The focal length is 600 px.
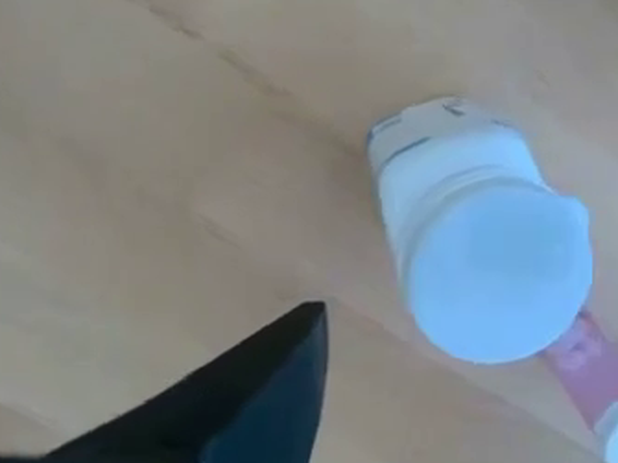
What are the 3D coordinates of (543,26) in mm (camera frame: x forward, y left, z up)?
(175, -73, 64)

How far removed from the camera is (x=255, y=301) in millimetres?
206

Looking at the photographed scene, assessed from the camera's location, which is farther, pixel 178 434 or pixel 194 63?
pixel 194 63

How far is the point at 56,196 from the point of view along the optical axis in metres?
0.196

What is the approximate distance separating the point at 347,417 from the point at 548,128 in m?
0.126

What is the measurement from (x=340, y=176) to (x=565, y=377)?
0.103 m

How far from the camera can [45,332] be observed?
0.692 feet

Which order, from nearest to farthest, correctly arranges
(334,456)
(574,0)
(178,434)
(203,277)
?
(178,434) < (574,0) < (203,277) < (334,456)

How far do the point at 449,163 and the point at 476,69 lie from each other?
0.068 m

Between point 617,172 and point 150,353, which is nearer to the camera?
point 617,172

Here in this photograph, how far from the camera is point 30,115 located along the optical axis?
18.9 cm

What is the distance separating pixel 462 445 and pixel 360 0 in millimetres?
164

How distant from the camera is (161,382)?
8.50 inches

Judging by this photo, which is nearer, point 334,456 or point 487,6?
point 487,6

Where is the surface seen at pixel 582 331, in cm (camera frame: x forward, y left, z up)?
(20.0, -9.8, -3.6)

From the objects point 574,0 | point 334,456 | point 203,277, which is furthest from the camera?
point 334,456

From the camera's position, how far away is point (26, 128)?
190 mm

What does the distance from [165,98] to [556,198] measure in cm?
12.2

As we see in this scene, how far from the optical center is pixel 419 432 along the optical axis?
0.221 m

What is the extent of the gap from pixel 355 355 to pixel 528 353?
3.84 inches

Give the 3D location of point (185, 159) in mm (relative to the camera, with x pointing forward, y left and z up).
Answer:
(192, 37, 22)

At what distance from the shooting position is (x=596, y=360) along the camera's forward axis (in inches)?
7.55

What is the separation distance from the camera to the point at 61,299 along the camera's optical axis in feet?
0.679
